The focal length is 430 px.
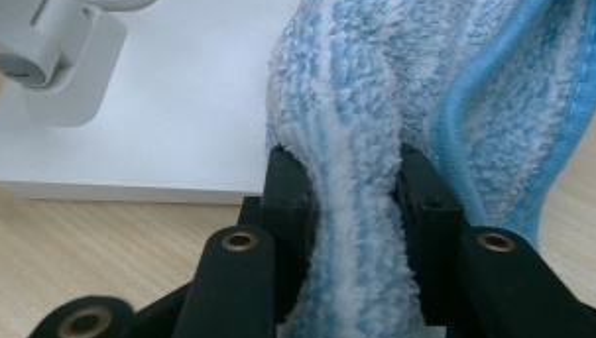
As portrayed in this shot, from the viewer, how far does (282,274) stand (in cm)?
7.6

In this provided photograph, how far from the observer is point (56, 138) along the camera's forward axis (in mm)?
139

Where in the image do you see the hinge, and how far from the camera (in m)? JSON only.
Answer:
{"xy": [50, 36], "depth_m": 0.127}

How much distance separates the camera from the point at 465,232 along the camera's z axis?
0.231 ft

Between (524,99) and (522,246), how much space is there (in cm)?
4.3

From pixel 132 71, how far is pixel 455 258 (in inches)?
4.97

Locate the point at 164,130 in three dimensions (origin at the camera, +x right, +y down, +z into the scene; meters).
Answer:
(-0.043, -0.013, 0.138)

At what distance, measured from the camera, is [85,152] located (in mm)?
137

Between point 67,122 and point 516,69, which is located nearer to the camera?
point 516,69

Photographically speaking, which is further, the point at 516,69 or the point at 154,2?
the point at 154,2

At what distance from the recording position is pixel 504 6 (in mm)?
92

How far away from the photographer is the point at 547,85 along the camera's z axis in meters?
0.09

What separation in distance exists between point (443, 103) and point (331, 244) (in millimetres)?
40

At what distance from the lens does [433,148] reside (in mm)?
92

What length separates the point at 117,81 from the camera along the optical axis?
14.9 cm

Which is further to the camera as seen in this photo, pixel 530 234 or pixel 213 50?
pixel 213 50

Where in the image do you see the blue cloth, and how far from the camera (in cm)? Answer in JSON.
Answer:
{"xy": [437, 57], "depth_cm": 9.1}

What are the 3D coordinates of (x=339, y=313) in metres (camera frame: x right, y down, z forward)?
(0.007, 0.023, 0.069)
